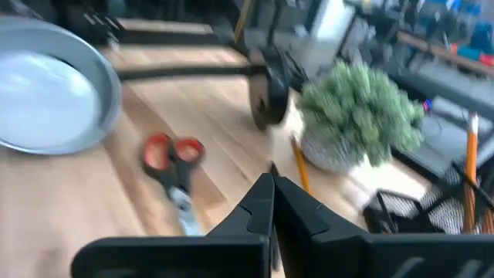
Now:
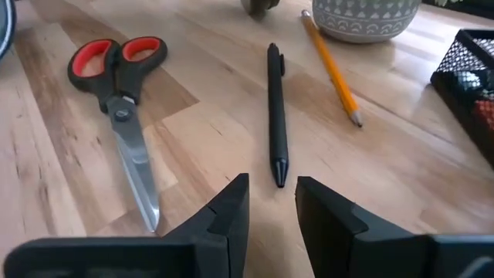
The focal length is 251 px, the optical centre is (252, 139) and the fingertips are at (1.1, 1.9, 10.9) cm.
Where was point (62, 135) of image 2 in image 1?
[143, 210]
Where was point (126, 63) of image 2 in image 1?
[181, 161]
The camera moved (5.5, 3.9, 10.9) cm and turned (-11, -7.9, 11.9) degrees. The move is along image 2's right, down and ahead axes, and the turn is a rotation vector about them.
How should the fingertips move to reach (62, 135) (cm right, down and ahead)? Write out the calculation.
In image 1: (143, 210)
Lens distortion: small
Without the rotation = (143, 210) rotated by (11, 7.9, -11.9) degrees = (196, 174)
Disparity in x = 196 - 62 = 134 px
Pixels from centre = 196 - 252 = -56 px
Depth = (focal length * move right - pixels from centre * move ahead) / disparity = (251 * 5.5 - (-56) * 10.9) / 134 = (1380.5 - (-610.4)) / 134 = 1990.9 / 134 = 14.9 cm
Right of the camera = (x - centre x) * depth / focal length = (62 - 252) * 14.9 / 251 = -11.3 cm
Down from the camera = (y - centre y) * depth / focal length = (135 - 139) * 14.9 / 251 = -0.2 cm
From the fingertips = (right, down, depth) - fingertips = (-11.3, -0.2, 14.9) - (1.1, 1.9, 10.9) = (-12.4, -2.1, 4.0) cm
Between the fingers? no
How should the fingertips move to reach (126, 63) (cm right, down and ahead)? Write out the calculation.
In image 1: (181, 161)
Lens distortion: small
Without the rotation = (181, 161) rotated by (11, 7.9, -11.9) degrees = (218, 123)
Disparity in x = 218 - 126 = 92 px
Pixels from centre = 218 - 252 = -34 px
Depth = (focal length * move right - pixels from centre * move ahead) / disparity = (251 * 5.5 - (-34) * 10.9) / 92 = (1380.5 - (-370.6)) / 92 = 1751.1 / 92 = 19.0 cm
Right of the camera = (x - centre x) * depth / focal length = (126 - 252) * 19.0 / 251 = -9.5 cm
Down from the camera = (y - centre y) * depth / focal length = (63 - 139) * 19.0 / 251 = -5.8 cm
From the fingertips = (right, down, depth) - fingertips = (-9.5, -5.8, 19.0) - (1.1, 1.9, 10.9) = (-10.6, -7.7, 8.1) cm
Between the fingers? no
